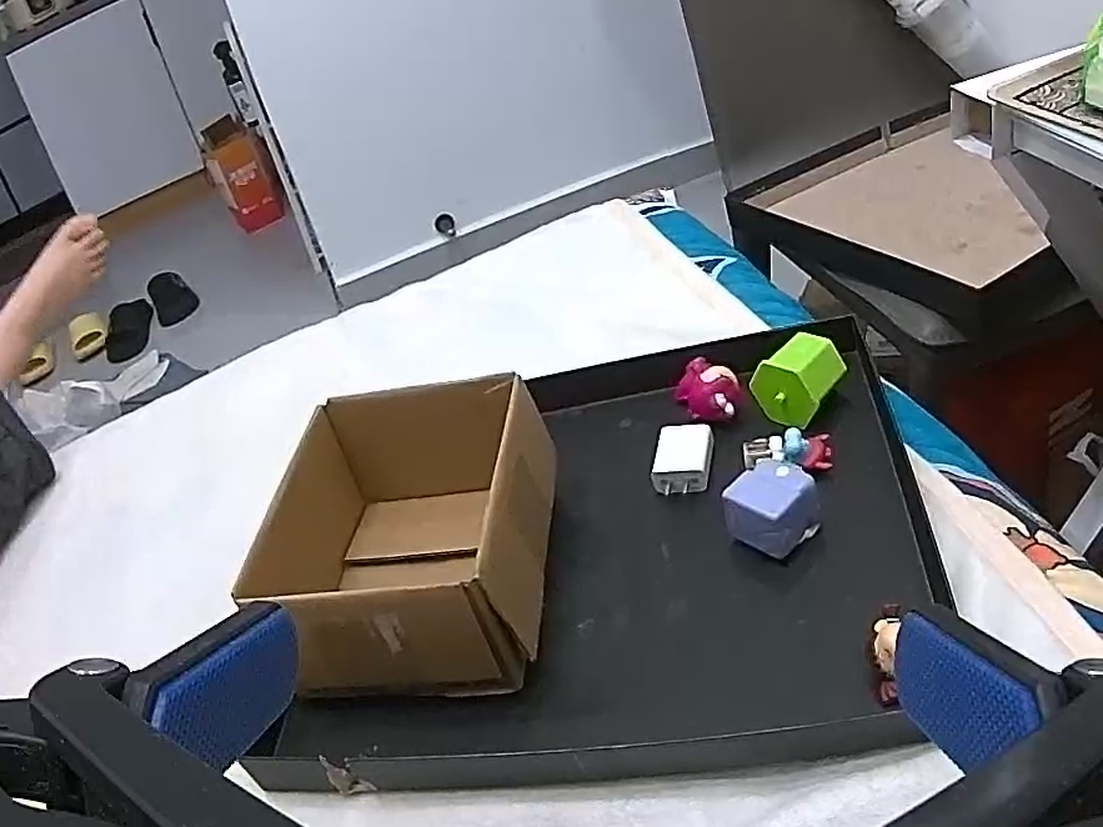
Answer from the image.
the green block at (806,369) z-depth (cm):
62.8
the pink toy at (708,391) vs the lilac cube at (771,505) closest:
lilac cube
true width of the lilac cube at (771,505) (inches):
2.4
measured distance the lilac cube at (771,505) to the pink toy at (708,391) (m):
0.135
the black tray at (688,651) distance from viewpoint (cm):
52.5
